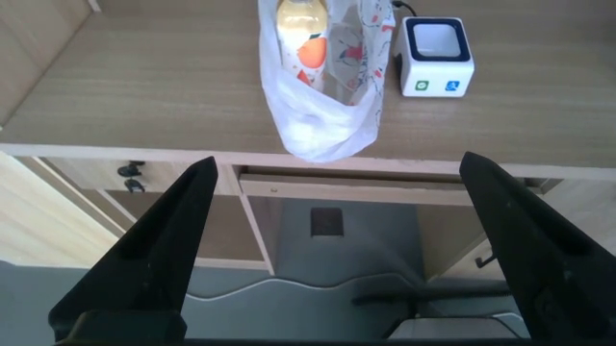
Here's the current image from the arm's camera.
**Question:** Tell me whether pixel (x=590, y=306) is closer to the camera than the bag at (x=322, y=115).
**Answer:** Yes.

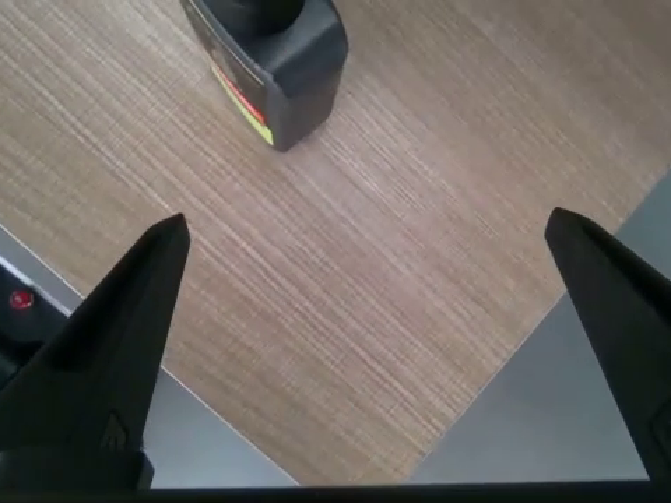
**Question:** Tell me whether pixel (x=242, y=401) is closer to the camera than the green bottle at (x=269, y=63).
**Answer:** No.

